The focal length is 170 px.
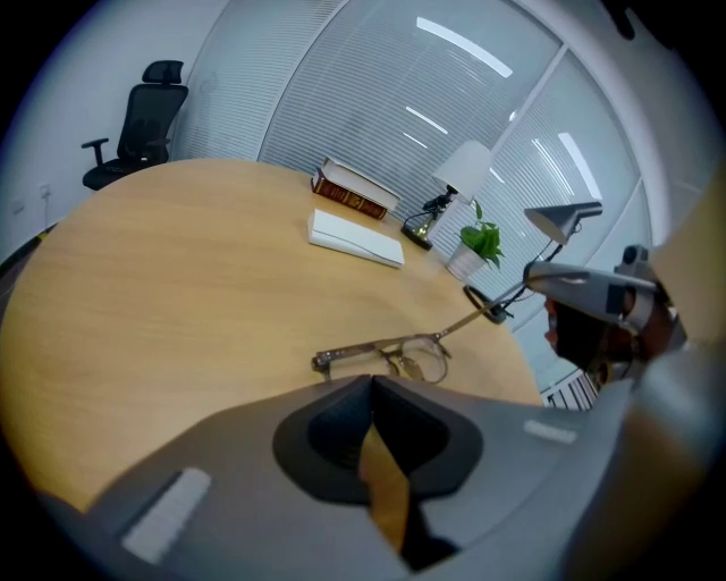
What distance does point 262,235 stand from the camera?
0.580 feet

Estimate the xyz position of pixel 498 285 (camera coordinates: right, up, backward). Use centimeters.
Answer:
(86.5, 2.9, -94.6)

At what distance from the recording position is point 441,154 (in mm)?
647

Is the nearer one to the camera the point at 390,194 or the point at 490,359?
the point at 490,359

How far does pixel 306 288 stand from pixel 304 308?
0.078 ft

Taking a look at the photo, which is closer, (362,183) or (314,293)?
(314,293)

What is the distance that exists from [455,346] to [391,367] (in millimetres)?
126

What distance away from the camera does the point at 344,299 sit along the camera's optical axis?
17.3 cm

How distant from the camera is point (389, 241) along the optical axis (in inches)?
11.51

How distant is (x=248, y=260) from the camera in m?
0.142

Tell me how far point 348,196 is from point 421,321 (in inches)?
14.96

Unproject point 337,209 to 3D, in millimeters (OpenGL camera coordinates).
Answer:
(-67, 195, -387)

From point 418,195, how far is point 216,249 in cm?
87.6

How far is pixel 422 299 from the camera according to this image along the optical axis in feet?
0.879

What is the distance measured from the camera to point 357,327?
155 millimetres

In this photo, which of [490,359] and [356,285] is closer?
[356,285]

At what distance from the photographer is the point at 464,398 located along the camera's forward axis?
0.197 ft
